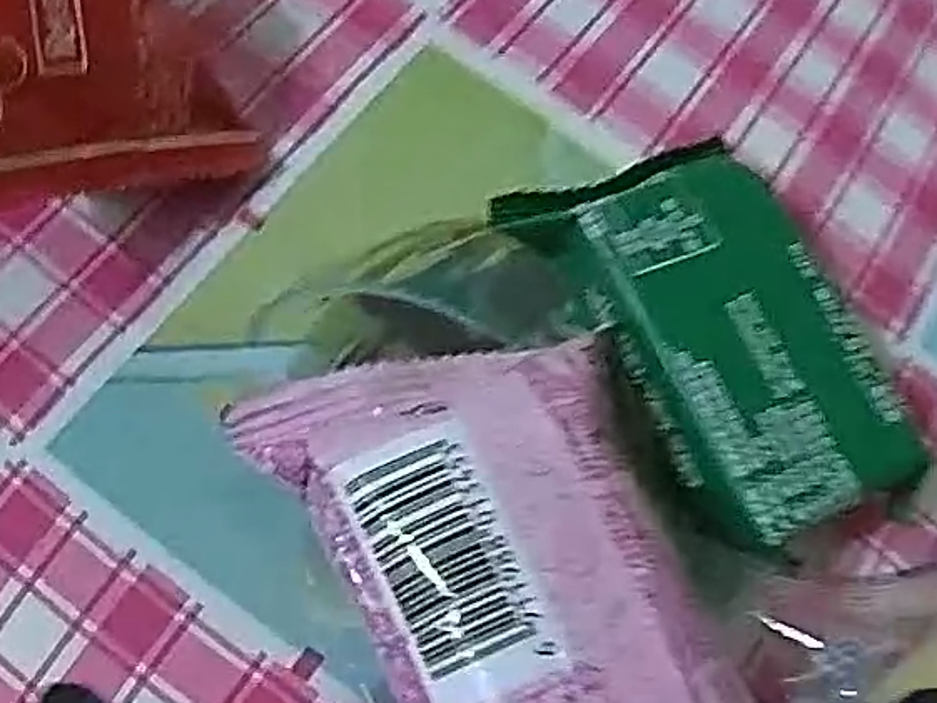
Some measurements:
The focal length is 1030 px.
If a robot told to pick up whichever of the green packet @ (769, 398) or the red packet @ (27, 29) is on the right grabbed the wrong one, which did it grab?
the red packet
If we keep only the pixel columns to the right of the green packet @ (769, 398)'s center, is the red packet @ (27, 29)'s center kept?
no
